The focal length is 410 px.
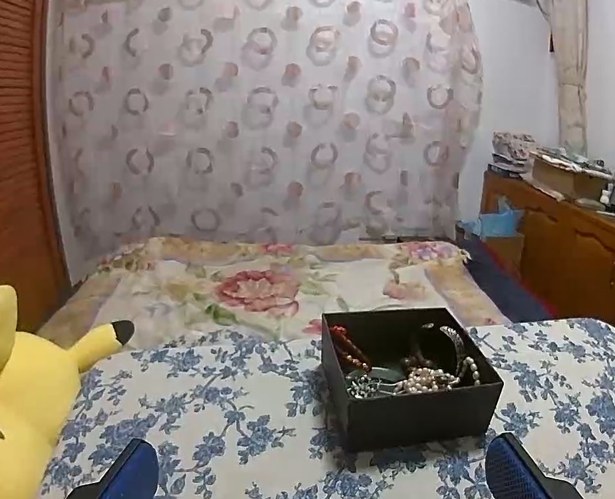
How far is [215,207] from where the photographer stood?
2.161 m

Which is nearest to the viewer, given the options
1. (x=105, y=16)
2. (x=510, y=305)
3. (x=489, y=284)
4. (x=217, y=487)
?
(x=217, y=487)

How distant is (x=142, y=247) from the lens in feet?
4.554

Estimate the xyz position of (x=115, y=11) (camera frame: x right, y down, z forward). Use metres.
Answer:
(-0.996, -1.305, 1.727)

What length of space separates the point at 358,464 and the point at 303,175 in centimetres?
198.0

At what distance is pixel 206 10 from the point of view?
5.977ft

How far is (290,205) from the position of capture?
7.265 feet

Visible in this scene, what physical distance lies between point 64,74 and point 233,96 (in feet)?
3.134

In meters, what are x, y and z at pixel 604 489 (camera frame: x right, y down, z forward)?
(0.242, 0.181, 0.223)

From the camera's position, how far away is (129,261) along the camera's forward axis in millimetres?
1304

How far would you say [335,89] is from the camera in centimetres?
204.5

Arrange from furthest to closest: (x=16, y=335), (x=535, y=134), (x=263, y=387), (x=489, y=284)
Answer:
(x=535, y=134) > (x=489, y=284) > (x=16, y=335) > (x=263, y=387)

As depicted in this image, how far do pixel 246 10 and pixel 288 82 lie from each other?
46.5cm

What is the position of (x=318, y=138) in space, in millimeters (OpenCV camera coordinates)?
(54, -591, 2121)

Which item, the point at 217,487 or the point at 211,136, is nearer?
the point at 217,487

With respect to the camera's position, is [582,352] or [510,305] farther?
[510,305]

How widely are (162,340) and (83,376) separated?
310 millimetres

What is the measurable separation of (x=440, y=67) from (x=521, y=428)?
215.7 centimetres

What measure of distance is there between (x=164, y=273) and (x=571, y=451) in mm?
1211

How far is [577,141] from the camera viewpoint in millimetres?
1840

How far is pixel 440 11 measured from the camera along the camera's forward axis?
192.5cm

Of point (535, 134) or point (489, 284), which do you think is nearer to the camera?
point (489, 284)

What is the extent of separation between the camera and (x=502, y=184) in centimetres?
210.5
